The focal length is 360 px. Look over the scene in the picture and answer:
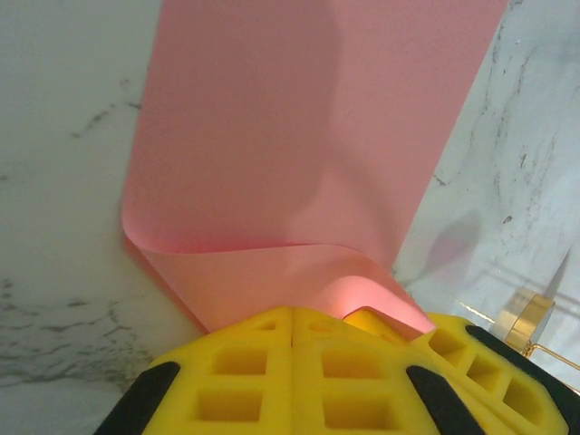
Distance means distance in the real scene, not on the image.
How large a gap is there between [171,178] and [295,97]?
30 millimetres

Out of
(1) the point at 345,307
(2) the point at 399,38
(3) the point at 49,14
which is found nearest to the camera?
(3) the point at 49,14

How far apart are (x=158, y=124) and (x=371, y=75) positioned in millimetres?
53

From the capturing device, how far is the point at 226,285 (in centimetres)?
7.7

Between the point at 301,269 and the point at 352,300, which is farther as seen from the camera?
the point at 352,300

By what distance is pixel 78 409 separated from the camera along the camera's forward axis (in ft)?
0.215

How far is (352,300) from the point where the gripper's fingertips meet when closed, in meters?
0.028

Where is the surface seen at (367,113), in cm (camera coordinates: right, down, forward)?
(2.0, -2.6, 8.9)

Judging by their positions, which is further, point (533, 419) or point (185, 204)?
point (533, 419)

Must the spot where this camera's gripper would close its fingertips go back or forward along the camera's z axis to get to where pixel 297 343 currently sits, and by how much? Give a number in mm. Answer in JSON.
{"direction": "back", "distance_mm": 24}

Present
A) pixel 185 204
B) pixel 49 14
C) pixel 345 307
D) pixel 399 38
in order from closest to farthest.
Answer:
pixel 49 14
pixel 185 204
pixel 399 38
pixel 345 307

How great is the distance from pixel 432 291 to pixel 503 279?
151 millimetres

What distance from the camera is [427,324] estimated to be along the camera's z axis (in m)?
0.113

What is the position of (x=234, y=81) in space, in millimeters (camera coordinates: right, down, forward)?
(-9, -23, 61)

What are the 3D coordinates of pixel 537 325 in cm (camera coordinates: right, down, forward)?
(30.9, 13.6, 43.6)

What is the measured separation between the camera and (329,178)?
0.088 m

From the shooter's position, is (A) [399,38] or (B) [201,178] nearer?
(B) [201,178]

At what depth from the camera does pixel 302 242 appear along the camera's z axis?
0.091 m

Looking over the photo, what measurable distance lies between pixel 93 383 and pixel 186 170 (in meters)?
0.044

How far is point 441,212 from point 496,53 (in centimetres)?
6.0

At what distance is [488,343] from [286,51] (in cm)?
10.7

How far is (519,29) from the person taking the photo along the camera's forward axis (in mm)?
128

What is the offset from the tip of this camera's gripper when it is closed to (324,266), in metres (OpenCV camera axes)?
(0.009, -0.015, 0.005)

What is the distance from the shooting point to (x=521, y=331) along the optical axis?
436 mm

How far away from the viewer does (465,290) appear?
217mm

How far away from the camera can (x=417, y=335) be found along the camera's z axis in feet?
0.360

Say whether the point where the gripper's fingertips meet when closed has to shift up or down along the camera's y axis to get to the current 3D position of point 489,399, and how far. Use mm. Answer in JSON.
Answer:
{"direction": "down", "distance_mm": 20}
